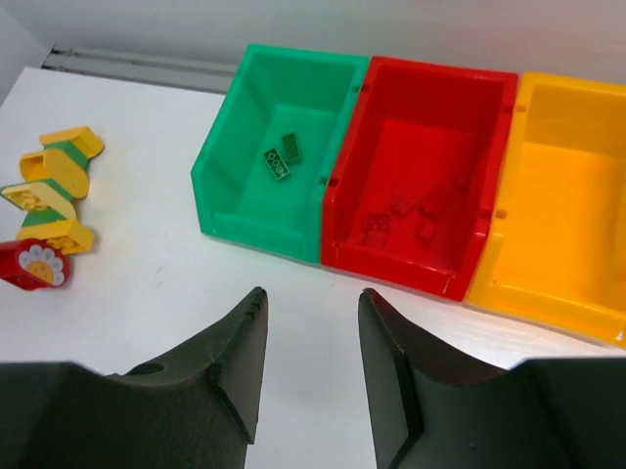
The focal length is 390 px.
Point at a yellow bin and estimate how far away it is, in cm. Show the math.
Location: (553, 263)
Endpoints: (546, 323), (605, 84)
Size in the image = sqrt((605 - 546)^2 + (323 - 84)^2) = 246 px
Actual size ≈ 18.2 cm
Distance = focal length * actual size / size in the image = 390 * 18.2 / 246 = 28.9 cm
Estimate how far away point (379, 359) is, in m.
0.10
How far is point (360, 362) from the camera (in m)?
0.33
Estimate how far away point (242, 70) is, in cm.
35.4
